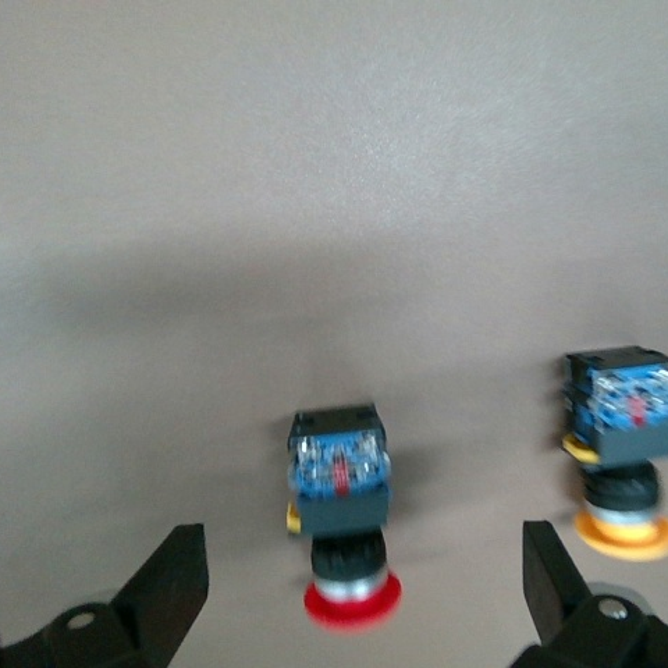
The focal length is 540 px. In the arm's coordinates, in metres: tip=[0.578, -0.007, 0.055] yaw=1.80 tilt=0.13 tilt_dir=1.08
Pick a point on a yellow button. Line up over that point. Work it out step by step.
Yellow button: pixel (626, 537)
Going straight down, the gripper lands at: (360, 488)
Gap right in the picture ≈ 0.103 m
Gap up in the picture ≈ -0.029 m
Picture right, in the arm's axes = (cos(yaw), sin(yaw)) = (cos(1.80), sin(1.80)) = (-0.227, 0.974)
Picture up, in the arm's axes = (-sin(yaw), cos(yaw)) = (-0.974, -0.227)
Move = gap right · picture right + gap up · picture up = 0.103 · (-0.227, 0.974) + (-0.029) · (-0.974, -0.227) = (0.005, 0.107) m
Target = tip + move = (0.578, -0.007) + (0.005, 0.107) = (0.583, 0.100) m
Length of the move = √(0.005² + 0.107²) = 0.107 m
Lined up already (within 0.02 m)? 0.107 ≥ 0.02, so no
